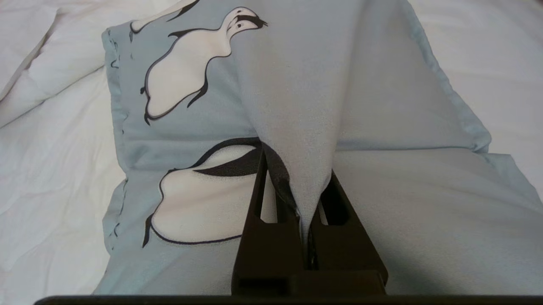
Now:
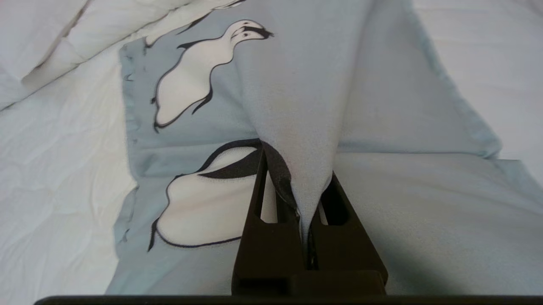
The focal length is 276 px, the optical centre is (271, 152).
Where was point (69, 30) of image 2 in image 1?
[31, 62]
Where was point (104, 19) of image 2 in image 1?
[72, 50]
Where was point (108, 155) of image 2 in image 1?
[69, 229]
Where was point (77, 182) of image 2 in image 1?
[31, 263]
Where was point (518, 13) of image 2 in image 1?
out of view
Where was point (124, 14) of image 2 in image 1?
[94, 45]
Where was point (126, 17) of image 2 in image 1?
[96, 48]
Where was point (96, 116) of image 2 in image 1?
[59, 172]
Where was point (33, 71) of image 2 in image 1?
out of view
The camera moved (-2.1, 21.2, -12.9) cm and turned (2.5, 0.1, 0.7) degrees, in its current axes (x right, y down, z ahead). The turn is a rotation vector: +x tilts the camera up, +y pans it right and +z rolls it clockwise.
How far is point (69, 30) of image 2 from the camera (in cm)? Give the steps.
In image 1: (31, 62)
Lens distortion: small
With the camera's turn undone = (31, 62) rotated by (-2.5, -0.1, -0.7) degrees = (32, 78)
Shift in y = 78 - 30 = 48 px
Pixels from centre = 78 - 152 = -74 px
Depth = (focal length * move down - pixels from centre * move ahead) / shift = (276 * 21.2 - (-74) * (-12.9)) / 48 = (5851.2 - 954.6) / 48 = 4896.6 / 48 = 102.0 cm
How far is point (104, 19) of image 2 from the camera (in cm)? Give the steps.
In image 1: (72, 50)
Lens distortion: small
With the camera's turn undone = (72, 50) rotated by (-2.5, -0.1, -0.7) degrees = (73, 66)
Shift in y = 66 - 19 = 47 px
Pixels from centre = 66 - 152 = -86 px
Depth = (focal length * move down - pixels from centre * move ahead) / shift = (276 * 21.2 - (-86) * (-12.9)) / 47 = (5851.2 - 1109.4) / 47 = 4741.8 / 47 = 100.9 cm
